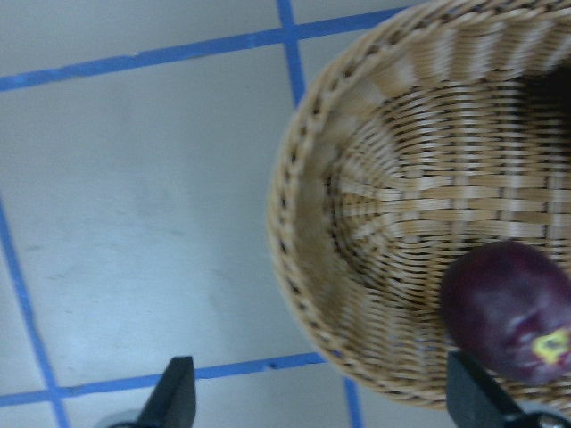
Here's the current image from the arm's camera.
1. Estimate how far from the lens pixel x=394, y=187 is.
30 cm
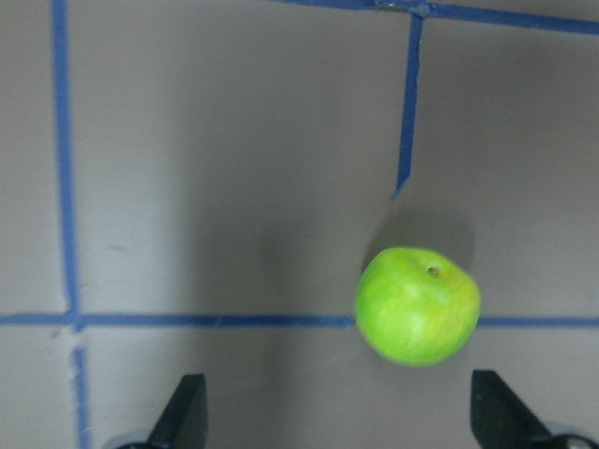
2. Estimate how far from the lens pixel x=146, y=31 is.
29 cm
